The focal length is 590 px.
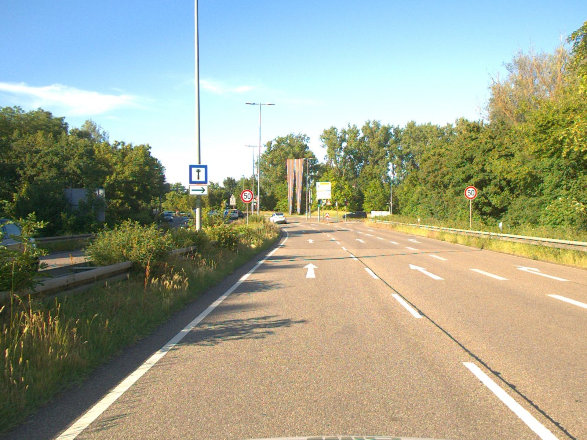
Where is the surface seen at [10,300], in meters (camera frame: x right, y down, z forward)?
(-2.96, 0.81, 6.37)

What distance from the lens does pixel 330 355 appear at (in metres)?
6.79

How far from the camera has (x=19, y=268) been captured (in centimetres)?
655

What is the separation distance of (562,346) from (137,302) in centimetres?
583

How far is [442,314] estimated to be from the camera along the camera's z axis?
957cm

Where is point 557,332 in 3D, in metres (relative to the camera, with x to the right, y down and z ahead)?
(3.65, 1.48, 8.04)

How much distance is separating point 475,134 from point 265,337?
1721 inches

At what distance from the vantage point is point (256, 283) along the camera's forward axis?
45.8 feet

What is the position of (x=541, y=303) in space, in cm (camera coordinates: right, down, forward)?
(462, 148, 1082)

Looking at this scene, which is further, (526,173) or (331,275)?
(526,173)

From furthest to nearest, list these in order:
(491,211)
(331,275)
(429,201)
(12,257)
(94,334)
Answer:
1. (429,201)
2. (491,211)
3. (331,275)
4. (94,334)
5. (12,257)

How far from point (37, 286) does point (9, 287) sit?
0.44 m

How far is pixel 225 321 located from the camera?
8.85 m

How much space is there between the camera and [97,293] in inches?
336

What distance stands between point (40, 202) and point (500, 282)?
1318 inches

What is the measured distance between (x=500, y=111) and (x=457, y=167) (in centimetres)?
2247

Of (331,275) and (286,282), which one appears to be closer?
(286,282)

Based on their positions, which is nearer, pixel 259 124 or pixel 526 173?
pixel 526 173

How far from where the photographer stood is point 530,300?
11.3 m

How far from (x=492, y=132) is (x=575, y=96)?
73.8 ft

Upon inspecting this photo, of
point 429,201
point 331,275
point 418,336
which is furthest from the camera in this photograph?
point 429,201

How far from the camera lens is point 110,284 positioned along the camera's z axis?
8963mm

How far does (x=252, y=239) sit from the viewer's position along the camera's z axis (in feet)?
94.6
